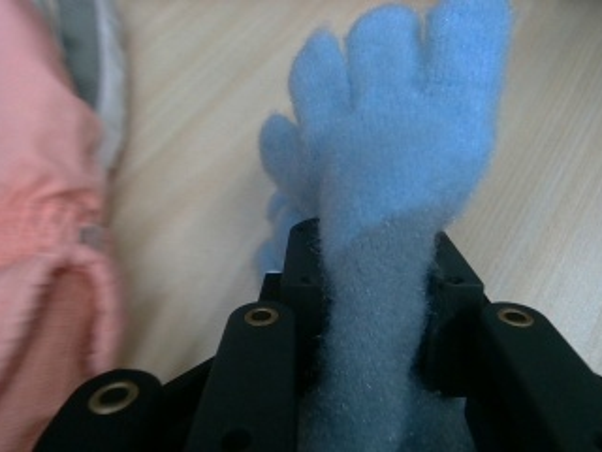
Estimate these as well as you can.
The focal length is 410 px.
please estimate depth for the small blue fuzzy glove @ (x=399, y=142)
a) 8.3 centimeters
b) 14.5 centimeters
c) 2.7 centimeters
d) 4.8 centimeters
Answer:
a)
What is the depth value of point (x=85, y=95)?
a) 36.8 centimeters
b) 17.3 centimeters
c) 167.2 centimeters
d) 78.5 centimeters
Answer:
b)
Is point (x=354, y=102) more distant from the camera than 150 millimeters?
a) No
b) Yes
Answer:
a)
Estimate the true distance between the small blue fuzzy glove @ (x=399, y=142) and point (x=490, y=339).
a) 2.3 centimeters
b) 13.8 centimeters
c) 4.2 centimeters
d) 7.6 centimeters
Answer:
c)
